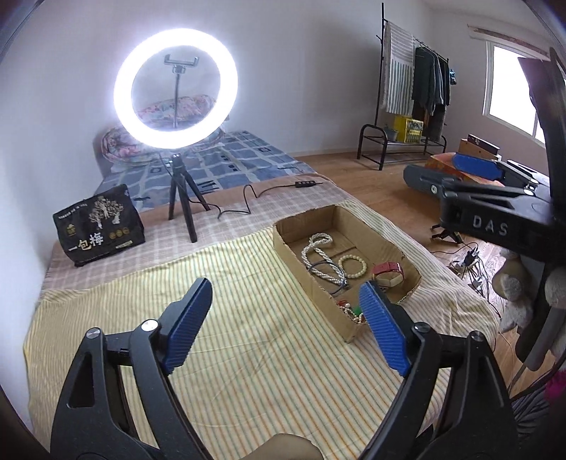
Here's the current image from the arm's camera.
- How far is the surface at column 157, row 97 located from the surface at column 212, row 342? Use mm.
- 1522 millimeters.
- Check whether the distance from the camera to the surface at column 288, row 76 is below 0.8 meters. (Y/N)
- N.
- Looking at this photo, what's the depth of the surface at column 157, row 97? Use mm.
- 1113 millimeters.
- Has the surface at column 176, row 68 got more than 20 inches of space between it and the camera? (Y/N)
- N.
